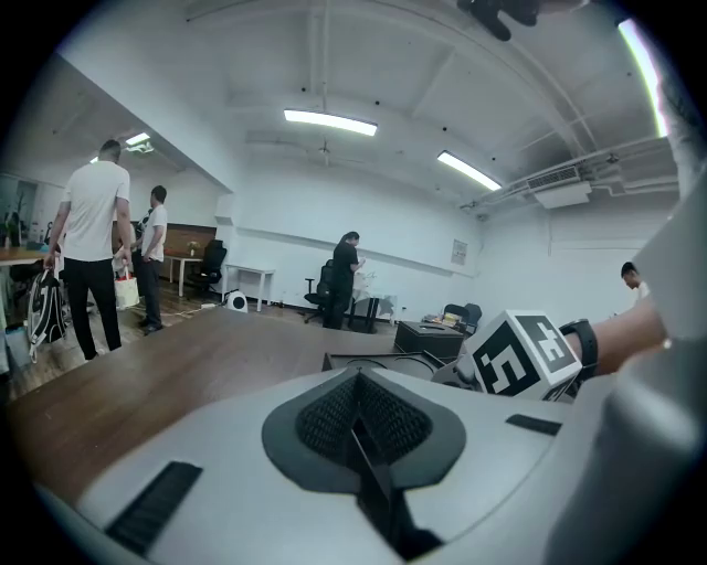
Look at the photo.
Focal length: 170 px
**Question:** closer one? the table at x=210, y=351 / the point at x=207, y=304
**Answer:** table at x=210, y=351

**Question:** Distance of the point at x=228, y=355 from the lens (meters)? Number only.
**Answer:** 0.35

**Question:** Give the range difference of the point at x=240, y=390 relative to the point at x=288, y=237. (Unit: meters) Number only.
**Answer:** -3.07

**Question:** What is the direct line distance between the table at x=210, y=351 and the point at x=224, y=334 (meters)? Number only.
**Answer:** 0.10

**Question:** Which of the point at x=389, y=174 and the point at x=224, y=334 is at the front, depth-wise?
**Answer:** point at x=224, y=334

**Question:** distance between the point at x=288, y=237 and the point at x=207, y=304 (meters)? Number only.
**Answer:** 2.07

